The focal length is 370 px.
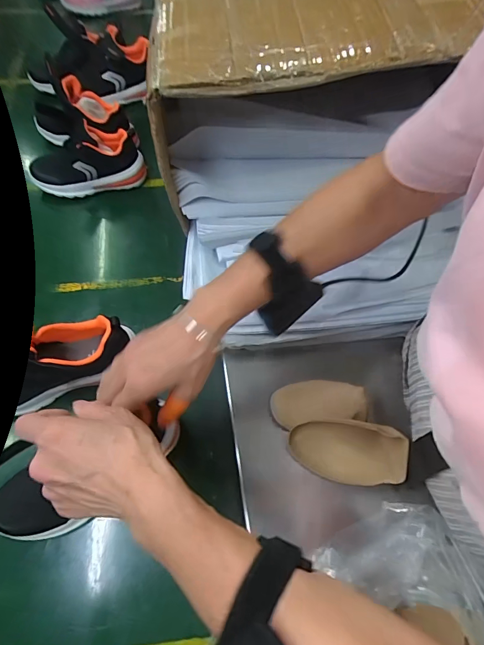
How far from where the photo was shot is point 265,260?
31.4 cm

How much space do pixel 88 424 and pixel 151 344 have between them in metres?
0.088

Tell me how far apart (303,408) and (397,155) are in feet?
0.973

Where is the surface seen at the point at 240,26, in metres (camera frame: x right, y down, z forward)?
(-0.001, -0.288, 0.363)

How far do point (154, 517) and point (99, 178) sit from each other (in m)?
0.588

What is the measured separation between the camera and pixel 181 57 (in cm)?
34.7

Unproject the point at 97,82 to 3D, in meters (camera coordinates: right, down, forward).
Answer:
(-0.284, -0.473, 0.735)

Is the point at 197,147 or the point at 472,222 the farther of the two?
the point at 197,147

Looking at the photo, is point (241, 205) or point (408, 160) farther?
point (241, 205)

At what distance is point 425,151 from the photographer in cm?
24.6

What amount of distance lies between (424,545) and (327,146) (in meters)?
0.465

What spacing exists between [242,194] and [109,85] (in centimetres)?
48.8

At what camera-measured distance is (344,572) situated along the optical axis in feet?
1.211

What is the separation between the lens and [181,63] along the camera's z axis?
34.4 centimetres

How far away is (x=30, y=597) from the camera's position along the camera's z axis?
0.403m

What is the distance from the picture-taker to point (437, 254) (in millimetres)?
494

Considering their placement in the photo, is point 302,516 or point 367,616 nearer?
point 367,616

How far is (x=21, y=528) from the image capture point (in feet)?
1.323

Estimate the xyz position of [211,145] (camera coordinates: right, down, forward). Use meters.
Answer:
(-0.038, -0.221, 0.465)

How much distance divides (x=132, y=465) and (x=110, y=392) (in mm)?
119

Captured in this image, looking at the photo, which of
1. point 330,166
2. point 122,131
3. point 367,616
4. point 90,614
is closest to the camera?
point 367,616

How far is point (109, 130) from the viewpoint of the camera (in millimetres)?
652

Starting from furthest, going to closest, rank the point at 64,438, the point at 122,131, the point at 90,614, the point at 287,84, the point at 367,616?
the point at 122,131
the point at 90,614
the point at 287,84
the point at 64,438
the point at 367,616
